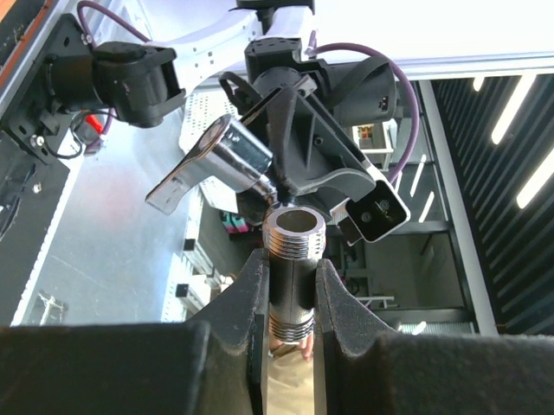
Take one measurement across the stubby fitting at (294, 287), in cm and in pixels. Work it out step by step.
True size ≈ 4.9 cm
Edge pixels: (294, 207), (294, 342)
Apparent size = 342 - 207 = 135 px
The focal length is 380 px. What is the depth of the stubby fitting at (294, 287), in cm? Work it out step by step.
Distance from the camera = focal length × true size / apparent size = 380 × 4.9 / 135 = 13.8 cm
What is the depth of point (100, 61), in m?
0.399
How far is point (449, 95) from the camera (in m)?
4.586
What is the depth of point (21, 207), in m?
0.387
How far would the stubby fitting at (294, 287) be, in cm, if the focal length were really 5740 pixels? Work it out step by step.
Distance from the camera = focal length × true size / apparent size = 5740 × 4.9 / 135 = 208.3 cm
